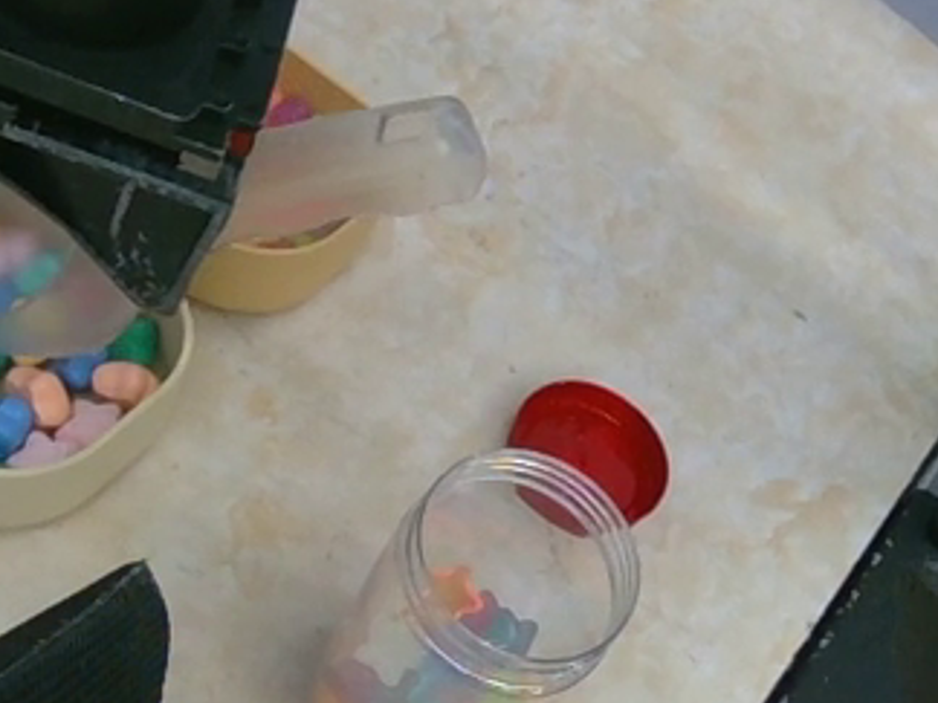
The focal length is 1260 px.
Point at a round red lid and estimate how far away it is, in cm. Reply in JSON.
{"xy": [583, 426], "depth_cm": 49.8}
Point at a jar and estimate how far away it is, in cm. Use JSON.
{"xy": [496, 600], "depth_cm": 33.5}
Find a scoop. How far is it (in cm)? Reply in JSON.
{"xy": [386, 160], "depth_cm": 32.8}
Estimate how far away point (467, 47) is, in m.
0.605
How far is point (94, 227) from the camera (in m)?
0.333
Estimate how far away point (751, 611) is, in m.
0.487
